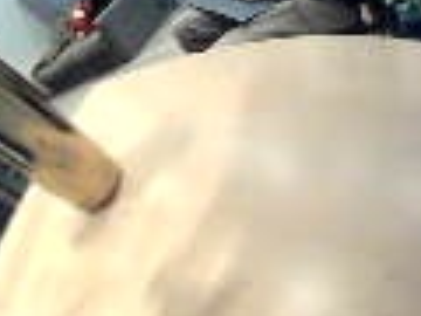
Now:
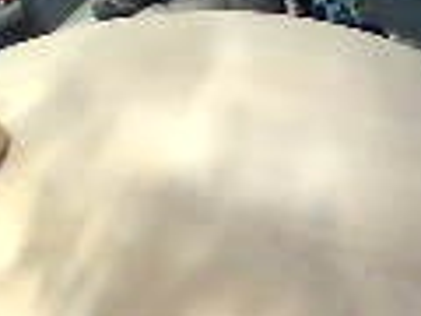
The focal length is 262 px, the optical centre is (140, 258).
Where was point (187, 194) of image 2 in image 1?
[301, 227]
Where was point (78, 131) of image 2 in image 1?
[187, 164]
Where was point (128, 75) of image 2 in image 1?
[228, 107]
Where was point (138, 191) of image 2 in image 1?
[252, 223]
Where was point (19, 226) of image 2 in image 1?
[135, 253]
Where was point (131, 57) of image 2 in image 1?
[229, 89]
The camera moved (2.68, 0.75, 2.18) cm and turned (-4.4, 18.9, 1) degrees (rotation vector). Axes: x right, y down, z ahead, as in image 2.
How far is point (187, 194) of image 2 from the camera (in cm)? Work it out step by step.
In image 1: (301, 227)
Lens distortion: too large to triangulate
Depth by eye ≈ 22.5 cm
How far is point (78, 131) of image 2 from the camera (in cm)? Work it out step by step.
In image 1: (187, 164)
Lens distortion: too large to triangulate
Depth by eye ≈ 30.0 cm
